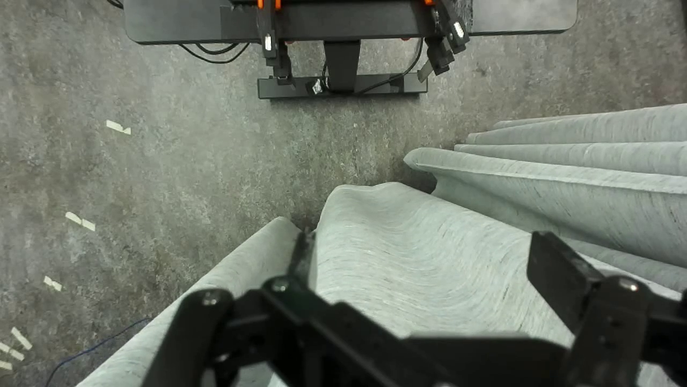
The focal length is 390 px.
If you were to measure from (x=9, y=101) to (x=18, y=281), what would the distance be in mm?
779

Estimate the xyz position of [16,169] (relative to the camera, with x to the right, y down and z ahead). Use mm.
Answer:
(-1413, -109, 1694)

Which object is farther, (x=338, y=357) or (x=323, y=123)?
(x=323, y=123)

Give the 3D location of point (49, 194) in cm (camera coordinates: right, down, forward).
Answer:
(-128.0, 0.0, 170.4)

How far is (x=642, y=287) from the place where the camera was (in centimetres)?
11.3

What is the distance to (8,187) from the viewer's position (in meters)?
1.703

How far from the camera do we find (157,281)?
1734 millimetres

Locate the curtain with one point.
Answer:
[579, 202]

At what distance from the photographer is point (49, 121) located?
1.673 meters

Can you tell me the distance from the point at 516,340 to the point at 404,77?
1.548m

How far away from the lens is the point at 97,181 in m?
1.696

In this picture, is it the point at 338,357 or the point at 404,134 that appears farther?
the point at 404,134

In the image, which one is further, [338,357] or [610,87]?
[610,87]

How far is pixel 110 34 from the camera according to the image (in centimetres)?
163.4

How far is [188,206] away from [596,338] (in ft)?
5.825

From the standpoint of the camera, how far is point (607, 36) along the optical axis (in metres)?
1.631

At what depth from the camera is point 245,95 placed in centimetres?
165.3

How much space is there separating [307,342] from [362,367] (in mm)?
21
